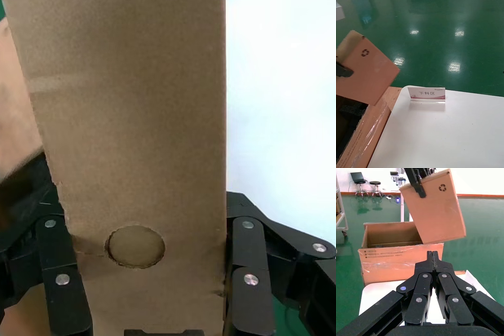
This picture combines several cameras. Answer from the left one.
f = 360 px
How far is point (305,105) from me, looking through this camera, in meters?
0.581 m

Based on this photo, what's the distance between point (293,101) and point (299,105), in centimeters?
1.2 cm

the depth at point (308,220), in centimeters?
62.6 cm

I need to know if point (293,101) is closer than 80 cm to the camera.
yes

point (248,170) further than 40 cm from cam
yes

